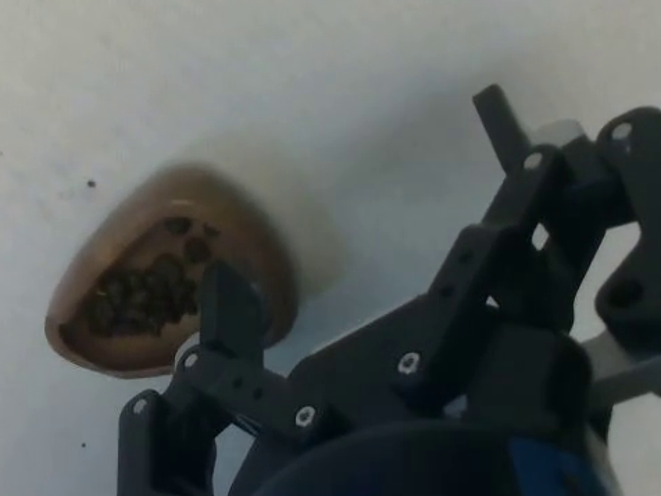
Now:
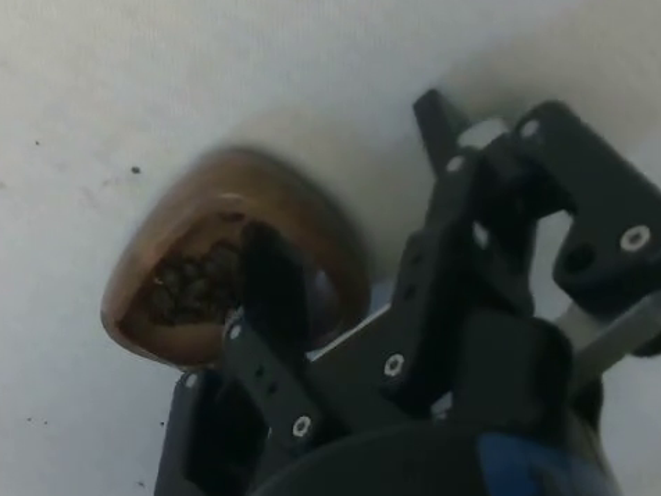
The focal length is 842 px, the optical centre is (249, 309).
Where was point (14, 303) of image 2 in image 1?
out of view
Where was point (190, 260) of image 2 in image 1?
[135, 272]
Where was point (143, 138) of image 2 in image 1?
[103, 154]
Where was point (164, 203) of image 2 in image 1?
[118, 215]
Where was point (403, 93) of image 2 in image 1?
[336, 127]
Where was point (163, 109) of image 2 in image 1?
[124, 128]
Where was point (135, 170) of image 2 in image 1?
[91, 184]
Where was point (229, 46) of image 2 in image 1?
[191, 75]
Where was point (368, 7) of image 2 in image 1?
[313, 50]
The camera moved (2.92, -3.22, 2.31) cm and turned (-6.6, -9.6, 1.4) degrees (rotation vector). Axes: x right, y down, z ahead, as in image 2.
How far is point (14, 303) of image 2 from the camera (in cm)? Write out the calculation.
Match in image 1: out of view, so can't triangulate
Estimated depth ≈ 31.7 cm
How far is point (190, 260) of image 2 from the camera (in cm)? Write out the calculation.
Match in image 1: (135, 272)
Lens distortion: small
With the camera's turn undone = (135, 272) rotated by (6.6, 9.6, -1.4) degrees = (274, 176)
Shift in x = 274 - 190 = 84 px
Pixels from centre = 274 - 249 = 25 px
Depth = (focal length · move right - pixels from centre · move ahead) / shift = (842 · 2.92 - 25 · 2.31) / 84 = (2458.64 - 57.75) / 84 = 2400.89 / 84 = 28.6 cm
